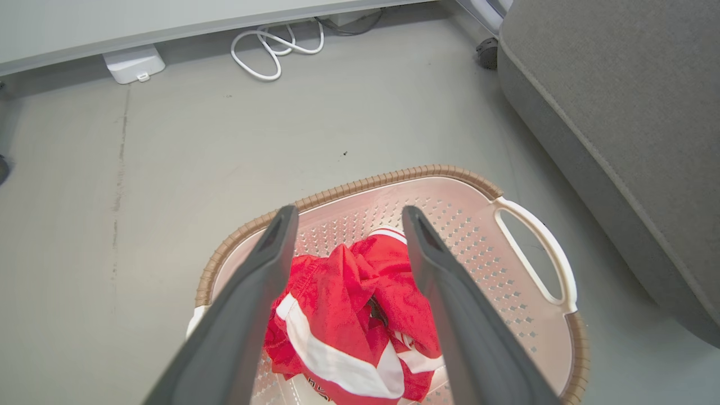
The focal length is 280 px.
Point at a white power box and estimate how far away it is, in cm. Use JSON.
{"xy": [132, 62], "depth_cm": 48.3}
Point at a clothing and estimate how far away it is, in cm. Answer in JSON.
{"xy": [348, 320], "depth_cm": 20.4}
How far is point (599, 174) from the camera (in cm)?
34.8
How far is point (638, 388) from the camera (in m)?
0.327
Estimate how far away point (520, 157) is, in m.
0.486
